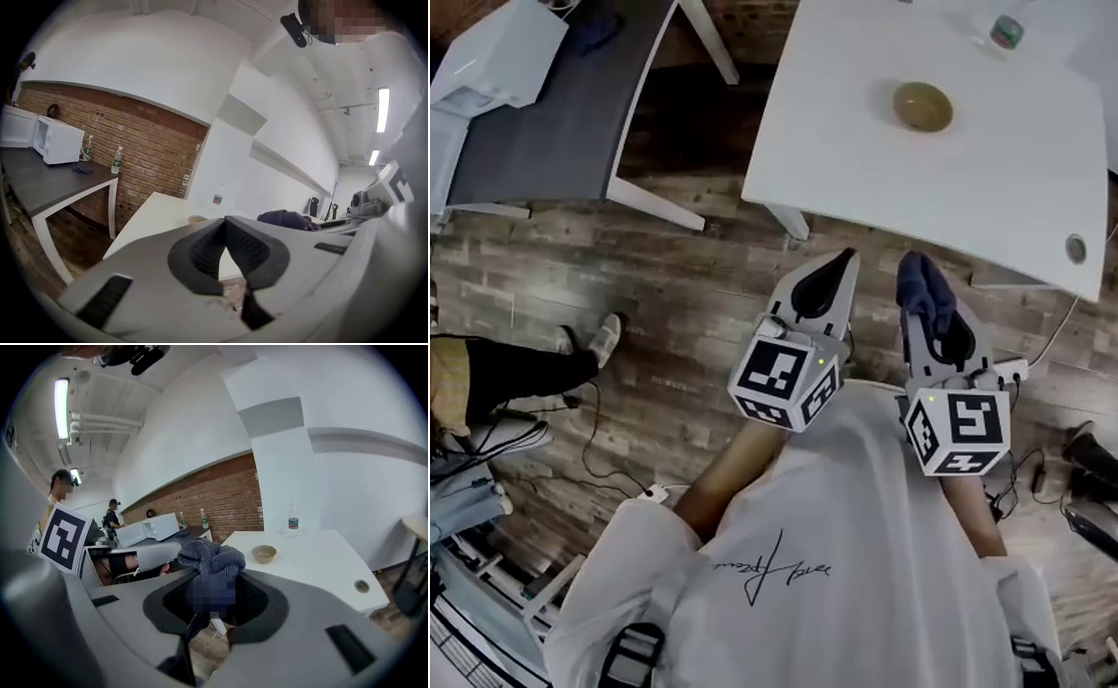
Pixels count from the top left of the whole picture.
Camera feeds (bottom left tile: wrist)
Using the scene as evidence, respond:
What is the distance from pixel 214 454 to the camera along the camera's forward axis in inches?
33.67

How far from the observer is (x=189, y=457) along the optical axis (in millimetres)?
1009

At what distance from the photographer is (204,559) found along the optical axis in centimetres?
9.5

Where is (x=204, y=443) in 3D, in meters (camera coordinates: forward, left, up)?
(0.878, 0.123, 0.709)

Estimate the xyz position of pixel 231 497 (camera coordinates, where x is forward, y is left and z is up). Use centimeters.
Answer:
(99.9, -14.3, 17.4)

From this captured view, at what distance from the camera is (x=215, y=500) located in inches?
43.26

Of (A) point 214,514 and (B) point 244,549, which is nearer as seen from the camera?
(B) point 244,549

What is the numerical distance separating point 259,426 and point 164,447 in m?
1.252

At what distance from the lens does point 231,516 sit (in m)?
1.045

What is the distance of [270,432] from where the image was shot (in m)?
0.534

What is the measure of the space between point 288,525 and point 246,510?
452 millimetres

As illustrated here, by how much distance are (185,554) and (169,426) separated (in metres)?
1.680

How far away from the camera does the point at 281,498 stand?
615 mm

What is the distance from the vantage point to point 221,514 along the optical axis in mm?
1097

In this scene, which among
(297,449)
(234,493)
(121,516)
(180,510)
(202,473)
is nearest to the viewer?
(297,449)

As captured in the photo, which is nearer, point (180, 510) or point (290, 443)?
point (290, 443)

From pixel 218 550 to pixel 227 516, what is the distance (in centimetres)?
96.9
